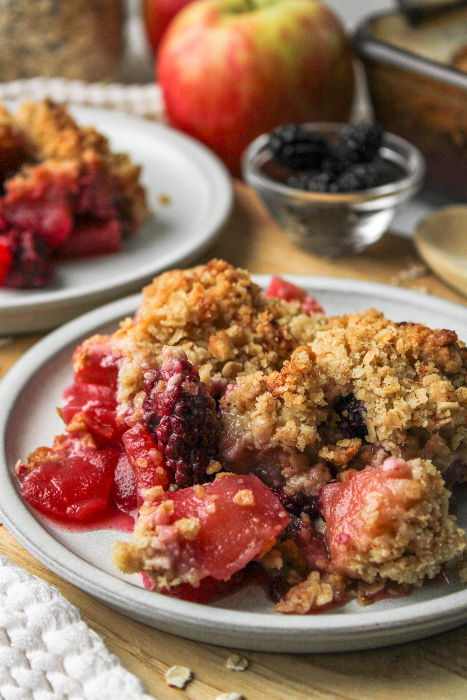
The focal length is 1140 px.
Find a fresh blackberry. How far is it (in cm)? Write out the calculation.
Position in the image: (181, 417)
Opposite edges: (167, 346), (196, 483)
Span in the image = sqrt((196 - 167)^2 + (483 - 346)^2) = 140 px
True span ≈ 3.6 cm
Depth = focal length * true span / span in the image = 1140 * 3.6 / 140 = 29.3 cm
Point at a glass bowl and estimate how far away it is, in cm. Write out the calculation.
Position in the image: (331, 208)
Opposite edges: (244, 179), (412, 196)
Span in the image = sqrt((412 - 244)^2 + (196 - 179)^2) = 169 px
True span ≈ 6.8 cm
Depth = focal length * true span / span in the image = 1140 * 6.8 / 169 = 45.9 cm
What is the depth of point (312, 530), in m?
0.293
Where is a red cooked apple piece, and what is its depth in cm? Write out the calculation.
Position in the image: (202, 531)
Opposite edges: (114, 561), (279, 505)
Span in the image = sqrt((279 - 114)^2 + (561 - 505)^2) = 174 px
True span ≈ 4.2 cm
Depth = focal length * true span / span in the image = 1140 * 4.2 / 174 = 27.5 cm
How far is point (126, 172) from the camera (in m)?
0.470
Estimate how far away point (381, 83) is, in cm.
51.5
